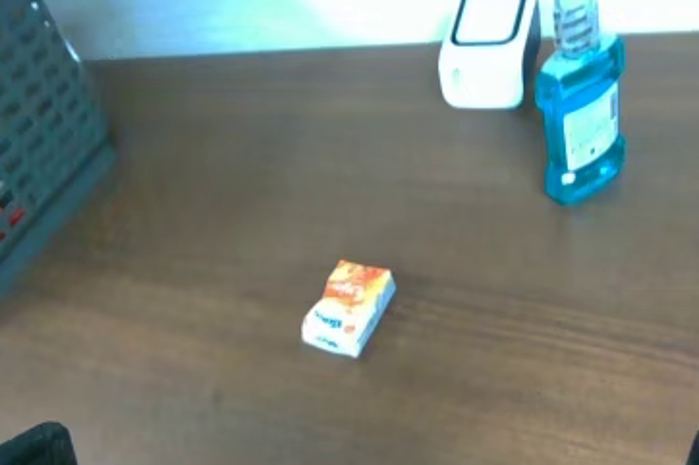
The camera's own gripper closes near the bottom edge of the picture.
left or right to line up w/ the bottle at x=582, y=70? Right.
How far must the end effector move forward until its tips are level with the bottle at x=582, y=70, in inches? Around 15.6 inches.
